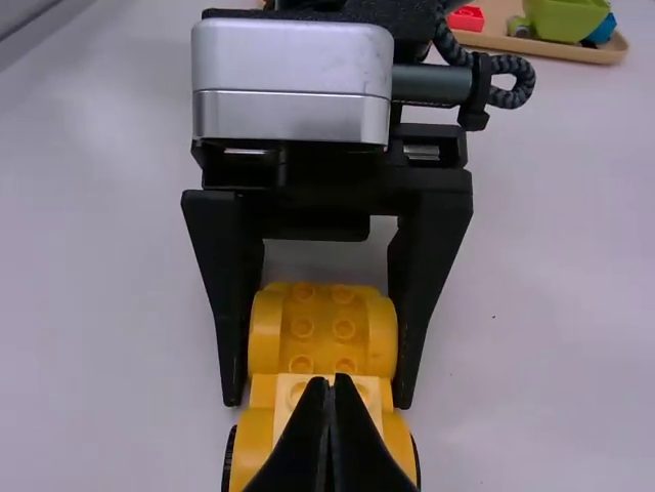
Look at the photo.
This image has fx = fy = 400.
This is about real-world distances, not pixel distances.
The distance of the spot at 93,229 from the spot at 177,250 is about 4.8 cm.
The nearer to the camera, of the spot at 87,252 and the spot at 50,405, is the spot at 50,405.
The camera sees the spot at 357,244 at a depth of 21.8 cm.
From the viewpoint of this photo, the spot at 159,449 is 14.6 cm away.
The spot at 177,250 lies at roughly 20.6 cm from the camera.
